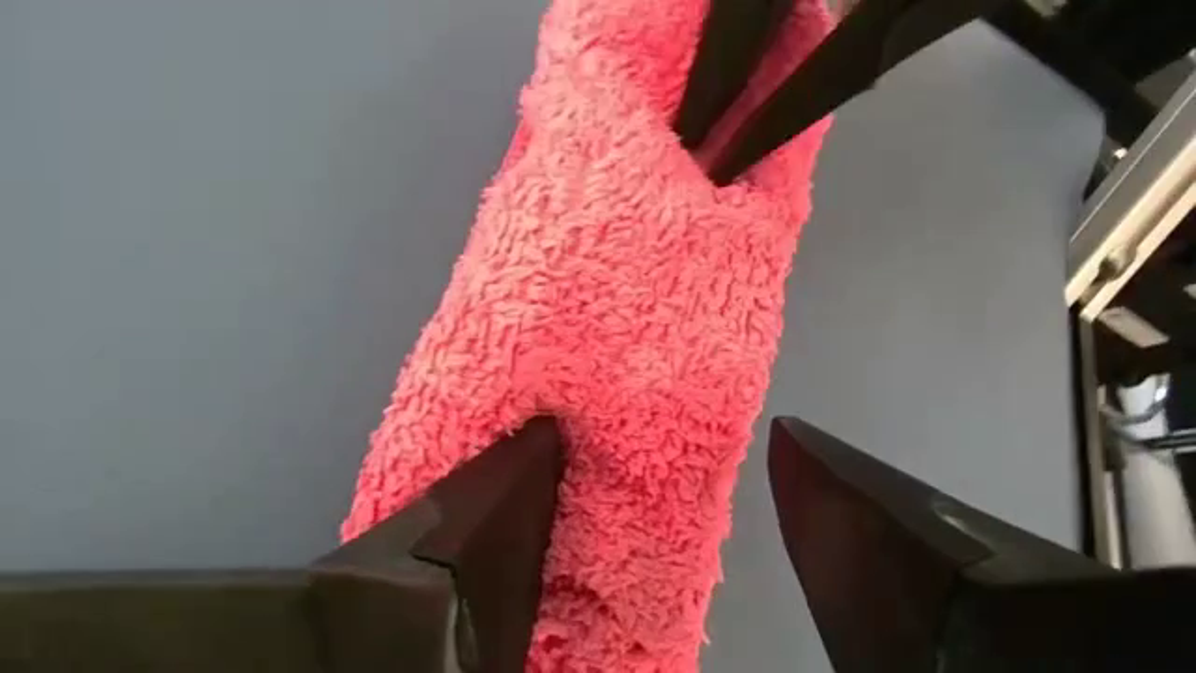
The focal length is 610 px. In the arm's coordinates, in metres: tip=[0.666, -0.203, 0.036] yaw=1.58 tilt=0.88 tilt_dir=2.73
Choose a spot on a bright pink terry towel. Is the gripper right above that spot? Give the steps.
Bright pink terry towel: at (604, 326)
Where the gripper would land: (659, 448)
Error right in the image: about -0.014 m
Error up in the image: about 0.019 m
Image right, in the arm's axes = (cos(yaw), sin(yaw)) = (cos(1.58), sin(1.58)) = (-0.009, 1.000)
Image up, in the arm's axes = (-sin(yaw), cos(yaw)) = (-1.000, -0.009)
Move = error right * image right + error up * image up = -0.014 * (-0.009, 1.000) + 0.019 * (-1.000, -0.009) = (-0.019, -0.014) m
New position = tip + move = (0.666, -0.203) + (-0.019, -0.014) = (0.647, -0.217) m
Length of the move = sqrt((-0.019)^2 + (-0.014)^2) = 0.024 m
Lined up (within 0.02 m)? 0.024 >= 0.02, so no
